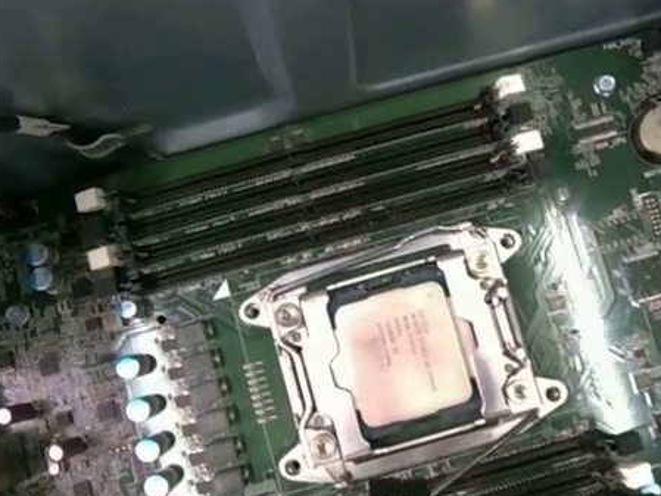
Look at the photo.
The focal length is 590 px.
- How far is the spot at x=513, y=153 from me, looking through this camera, in millimeters?
= 196
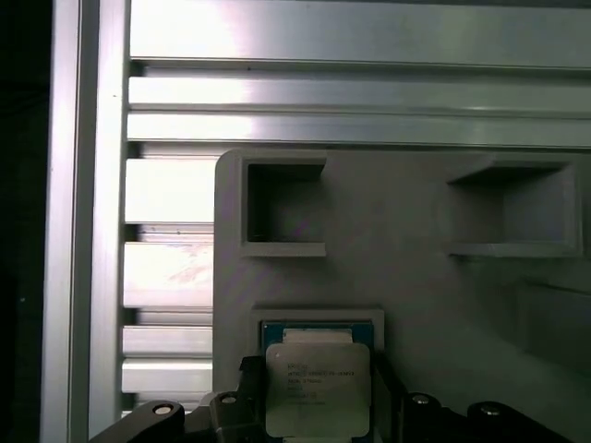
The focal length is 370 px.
- How far is the spot at x=400, y=196 from me, looking through this camera, in millimeters?
= 171
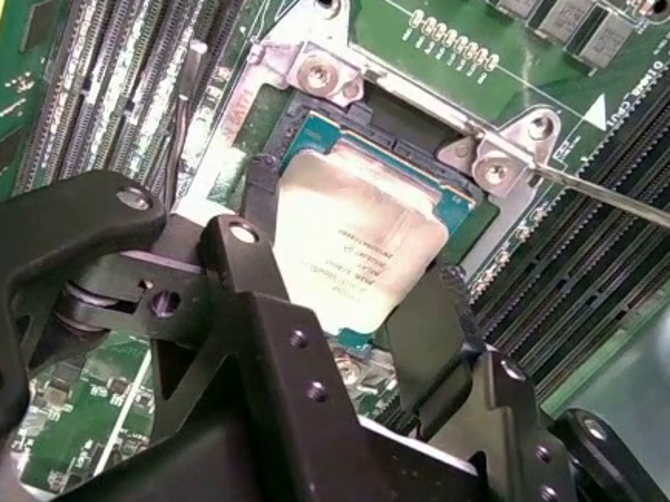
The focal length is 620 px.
- How far is the spot at x=170, y=487 from me, looking through this camera, in millimeters?
= 62
